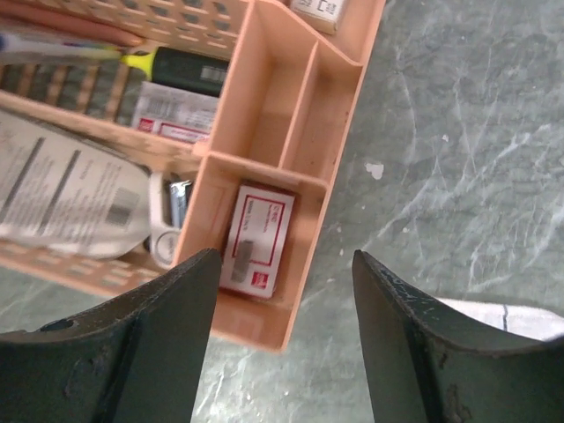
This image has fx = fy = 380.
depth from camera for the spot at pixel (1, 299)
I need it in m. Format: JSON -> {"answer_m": 0.29}
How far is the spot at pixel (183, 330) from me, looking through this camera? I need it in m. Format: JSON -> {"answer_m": 0.11}
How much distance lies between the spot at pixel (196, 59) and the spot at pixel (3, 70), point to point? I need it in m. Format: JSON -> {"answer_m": 0.16}
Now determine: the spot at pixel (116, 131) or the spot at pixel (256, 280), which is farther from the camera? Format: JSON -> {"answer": "spot at pixel (256, 280)"}
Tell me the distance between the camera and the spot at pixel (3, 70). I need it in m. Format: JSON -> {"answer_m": 0.30}
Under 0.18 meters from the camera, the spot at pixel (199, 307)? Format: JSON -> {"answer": true}
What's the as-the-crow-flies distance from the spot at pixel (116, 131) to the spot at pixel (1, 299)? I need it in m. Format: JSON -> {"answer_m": 0.18}
